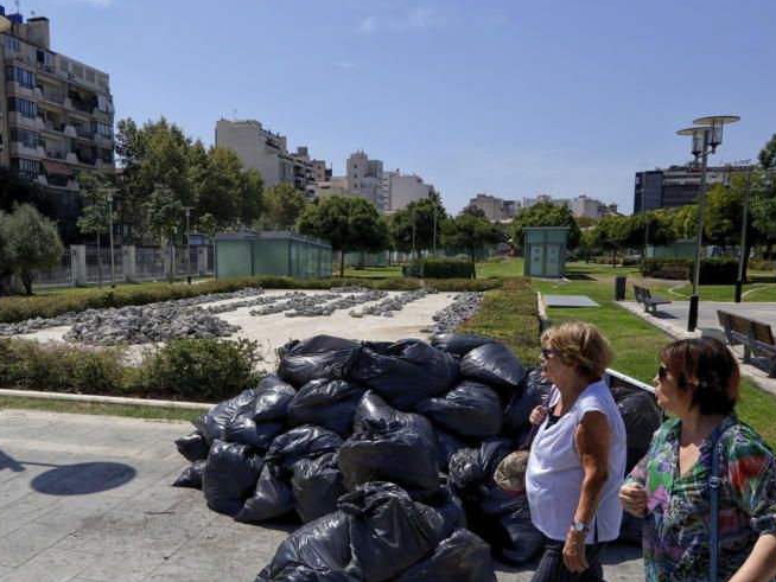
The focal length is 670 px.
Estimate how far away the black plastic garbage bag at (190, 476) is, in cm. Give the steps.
Edge pixels: (171, 484), (202, 484)
Physical span ≈ 25.2 cm
Apparent span = 202 - 171 = 31 px
Depth = focal length × physical span / apparent span = 670 × 25.2 / 31 = 544.6 cm
